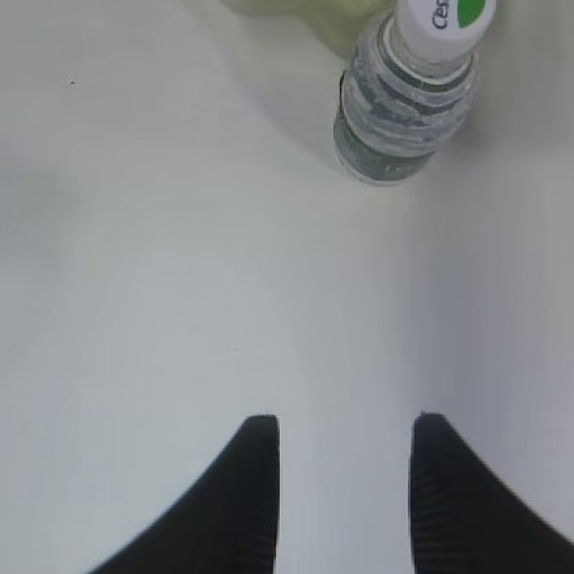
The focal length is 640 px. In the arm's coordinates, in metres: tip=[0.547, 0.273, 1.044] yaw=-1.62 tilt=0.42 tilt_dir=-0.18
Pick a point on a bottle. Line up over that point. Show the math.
Bottle: at (409, 79)
Where the gripper would land: (312, 372)
Error right in the picture ≈ 0.033 m
Error up in the picture ≈ 0.126 m
Picture right, in the arm's axes = (cos(yaw), sin(yaw)) = (cos(-1.62), sin(-1.62)) = (-0.049, -0.999)
Picture up, in the arm's axes = (-sin(yaw), cos(yaw)) = (0.999, -0.049)
Move = error right · picture right + error up · picture up = 0.033 · (-0.049, -0.999) + 0.126 · (0.999, -0.049) = (0.124, -0.039) m
New position = tip + move = (0.547, 0.273) + (0.124, -0.039) = (0.671, 0.234) m
Distance to move = √(0.124² + (-0.039)²) = 0.130 m
Lined up already (within 0.02 m)? 0.130 ≥ 0.02, so no
